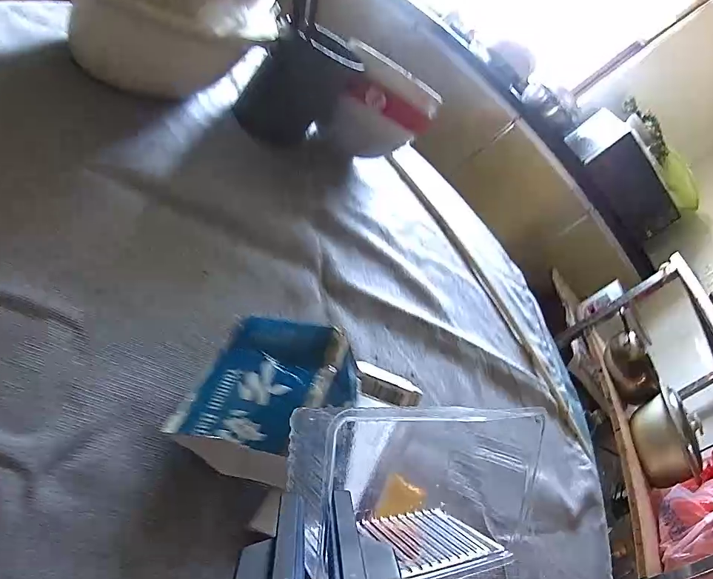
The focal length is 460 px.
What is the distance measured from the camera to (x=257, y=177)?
345mm

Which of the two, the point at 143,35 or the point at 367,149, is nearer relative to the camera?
the point at 143,35

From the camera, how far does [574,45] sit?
167.3 centimetres

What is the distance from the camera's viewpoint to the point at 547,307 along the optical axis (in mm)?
1480

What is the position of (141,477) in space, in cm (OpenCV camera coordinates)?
(-8.7, 7.3, 15.7)

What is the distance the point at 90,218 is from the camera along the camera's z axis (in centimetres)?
21.7

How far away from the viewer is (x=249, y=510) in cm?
18.1

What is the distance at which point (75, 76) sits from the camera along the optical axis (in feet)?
0.911

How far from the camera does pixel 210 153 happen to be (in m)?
0.324

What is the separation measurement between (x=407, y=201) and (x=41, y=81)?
1.288 ft

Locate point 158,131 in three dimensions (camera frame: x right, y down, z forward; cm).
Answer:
(-14.0, -12.4, 30.1)

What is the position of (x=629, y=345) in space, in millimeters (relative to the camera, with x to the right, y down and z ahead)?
(627, 93, 903)

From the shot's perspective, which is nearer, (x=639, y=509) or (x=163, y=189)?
(x=163, y=189)

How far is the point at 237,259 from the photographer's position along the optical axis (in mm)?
273

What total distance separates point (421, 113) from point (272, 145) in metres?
0.150

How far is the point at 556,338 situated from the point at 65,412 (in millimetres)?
1131

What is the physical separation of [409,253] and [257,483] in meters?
0.293

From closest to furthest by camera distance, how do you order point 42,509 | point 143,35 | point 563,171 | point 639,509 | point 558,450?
1. point 42,509
2. point 143,35
3. point 558,450
4. point 639,509
5. point 563,171

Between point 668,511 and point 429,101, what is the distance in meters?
0.830

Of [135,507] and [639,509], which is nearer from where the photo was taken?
[135,507]

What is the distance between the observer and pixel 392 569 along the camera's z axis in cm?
8.2

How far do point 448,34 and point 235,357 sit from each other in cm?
140.5

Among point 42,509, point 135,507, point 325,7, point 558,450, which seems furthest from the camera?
point 325,7
